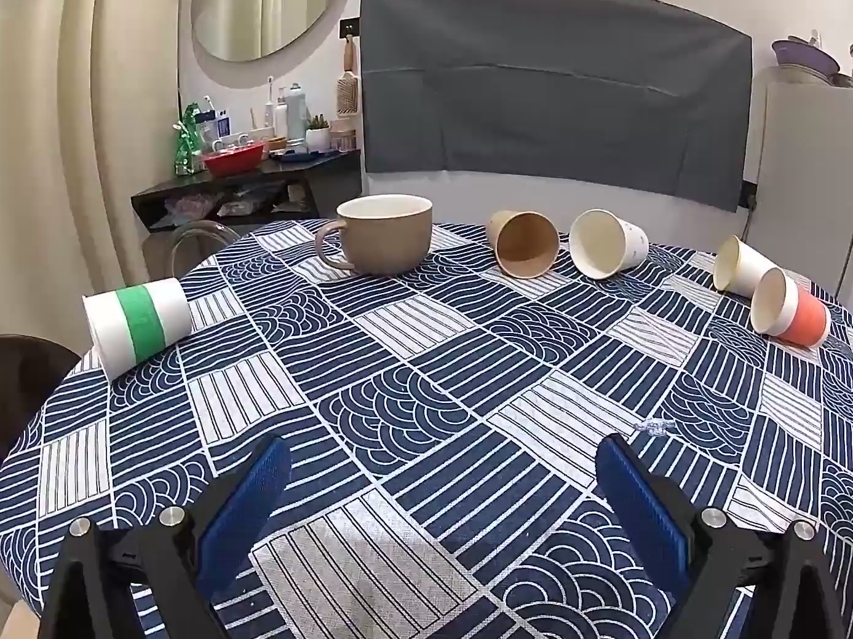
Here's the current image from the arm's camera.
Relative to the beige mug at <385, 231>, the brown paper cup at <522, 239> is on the right in the image.
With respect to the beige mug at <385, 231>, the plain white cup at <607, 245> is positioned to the right in the frame.
